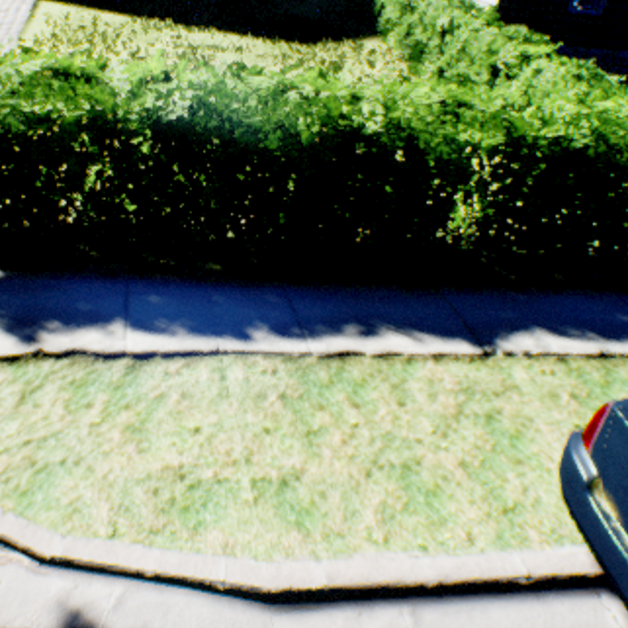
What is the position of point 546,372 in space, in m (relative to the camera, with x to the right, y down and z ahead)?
(2.07, 0.47, 6.50)

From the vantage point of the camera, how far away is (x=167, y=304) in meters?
6.06

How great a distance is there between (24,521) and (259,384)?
214cm

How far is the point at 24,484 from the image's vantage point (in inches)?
163

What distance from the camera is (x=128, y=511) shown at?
420cm

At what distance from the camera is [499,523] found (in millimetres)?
4914

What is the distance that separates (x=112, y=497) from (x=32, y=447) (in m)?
0.71

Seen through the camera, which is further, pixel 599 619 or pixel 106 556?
pixel 599 619

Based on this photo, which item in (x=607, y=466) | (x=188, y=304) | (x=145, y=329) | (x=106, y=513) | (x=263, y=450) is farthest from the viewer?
(x=188, y=304)

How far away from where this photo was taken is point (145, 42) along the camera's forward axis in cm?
1256

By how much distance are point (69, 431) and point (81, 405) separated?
10.3 inches

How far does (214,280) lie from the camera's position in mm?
6576

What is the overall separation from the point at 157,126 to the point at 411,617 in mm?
4348

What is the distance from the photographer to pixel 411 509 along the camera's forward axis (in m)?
4.81

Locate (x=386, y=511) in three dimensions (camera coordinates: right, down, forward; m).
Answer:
(0.43, 1.30, 4.74)

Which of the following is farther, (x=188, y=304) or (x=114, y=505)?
(x=188, y=304)

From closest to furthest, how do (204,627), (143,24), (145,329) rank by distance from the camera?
1. (204,627)
2. (145,329)
3. (143,24)

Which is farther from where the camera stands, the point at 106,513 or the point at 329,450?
the point at 329,450

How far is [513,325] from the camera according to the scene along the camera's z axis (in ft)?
23.2

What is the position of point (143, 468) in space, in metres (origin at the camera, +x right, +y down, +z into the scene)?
(-1.22, 1.06, 4.49)

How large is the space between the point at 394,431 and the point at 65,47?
10.3 metres

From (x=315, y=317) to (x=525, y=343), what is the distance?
6.87 feet

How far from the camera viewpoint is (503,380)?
6255 millimetres
